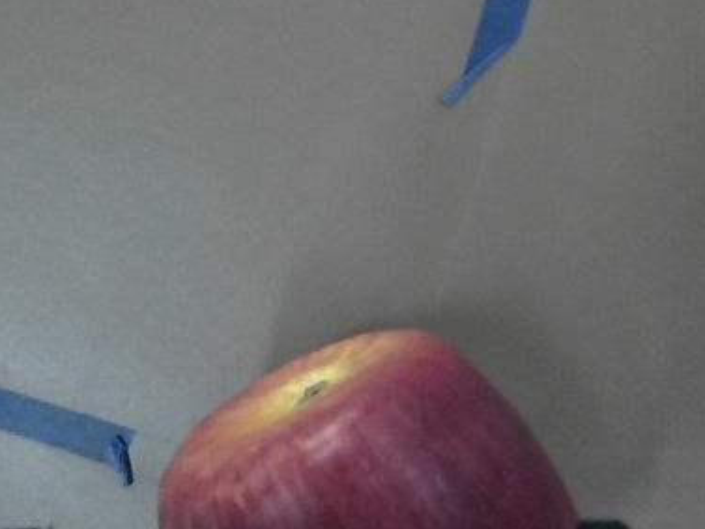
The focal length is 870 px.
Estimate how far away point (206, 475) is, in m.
0.168
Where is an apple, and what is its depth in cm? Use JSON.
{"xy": [369, 520], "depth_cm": 15.1}
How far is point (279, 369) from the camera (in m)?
0.208
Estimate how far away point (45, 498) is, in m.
0.216
